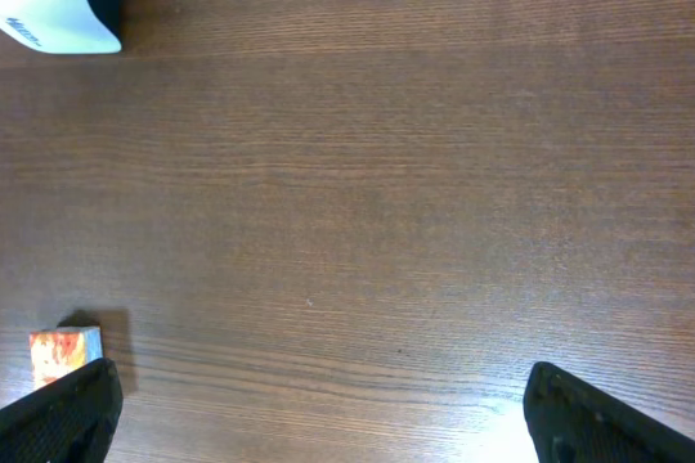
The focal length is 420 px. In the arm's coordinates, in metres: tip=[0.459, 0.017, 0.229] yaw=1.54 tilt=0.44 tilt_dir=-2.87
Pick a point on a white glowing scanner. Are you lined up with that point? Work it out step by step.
White glowing scanner: pixel (57, 26)
Going straight down, the gripper lands at: (363, 271)
Offset right in the image ≈ -0.229 m
Offset up in the image ≈ 0.184 m
Image right, in the arm's axes = (cos(yaw), sin(yaw)) = (cos(1.54), sin(1.54)) = (0.031, 1.000)
Image up, in the arm's axes = (-sin(yaw), cos(yaw)) = (-1.000, 0.031)
Move = offset right * image right + offset up * image up = -0.229 * (0.031, 1.000) + 0.184 * (-1.000, 0.031) = (-0.191, -0.223) m
Goal = tip + move = (0.459, 0.017) + (-0.191, -0.223) = (0.268, -0.206) m
Length of the move = sqrt((-0.191)^2 + (-0.223)^2) = 0.294 m
Lined up (within 0.02 m)? 0.294 >= 0.02, so no
